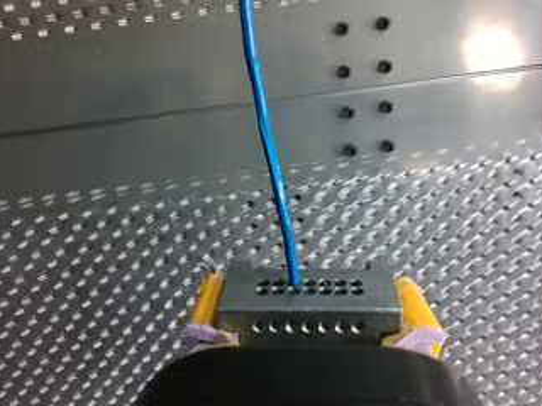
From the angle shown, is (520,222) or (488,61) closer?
(488,61)

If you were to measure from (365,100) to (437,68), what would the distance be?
5.9 centimetres

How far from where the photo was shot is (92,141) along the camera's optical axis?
414 millimetres

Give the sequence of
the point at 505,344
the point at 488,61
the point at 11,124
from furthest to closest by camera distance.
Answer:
1. the point at 505,344
2. the point at 11,124
3. the point at 488,61

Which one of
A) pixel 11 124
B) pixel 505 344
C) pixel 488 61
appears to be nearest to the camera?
pixel 488 61

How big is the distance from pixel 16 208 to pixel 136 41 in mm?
170

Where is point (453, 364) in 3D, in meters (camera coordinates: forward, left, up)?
(0.455, -0.167, -0.148)

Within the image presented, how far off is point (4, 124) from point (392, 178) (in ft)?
1.01

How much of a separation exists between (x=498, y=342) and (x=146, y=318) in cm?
31.6

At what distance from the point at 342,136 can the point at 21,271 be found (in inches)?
11.58

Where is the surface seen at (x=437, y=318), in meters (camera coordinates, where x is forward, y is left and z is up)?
(0.443, -0.148, -0.103)

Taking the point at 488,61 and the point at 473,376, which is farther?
the point at 473,376

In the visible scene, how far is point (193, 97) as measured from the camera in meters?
0.40

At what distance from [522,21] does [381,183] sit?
0.16m

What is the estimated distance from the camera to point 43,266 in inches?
17.54

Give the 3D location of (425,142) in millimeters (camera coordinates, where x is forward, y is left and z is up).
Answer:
(400, -123, 48)

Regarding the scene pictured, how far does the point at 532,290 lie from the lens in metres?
0.43

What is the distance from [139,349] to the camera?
464 mm

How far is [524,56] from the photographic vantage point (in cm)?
37.8

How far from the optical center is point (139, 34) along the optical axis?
38.9 cm

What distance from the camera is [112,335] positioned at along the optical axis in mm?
462

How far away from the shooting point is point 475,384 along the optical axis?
460 mm

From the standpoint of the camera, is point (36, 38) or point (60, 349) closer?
point (36, 38)
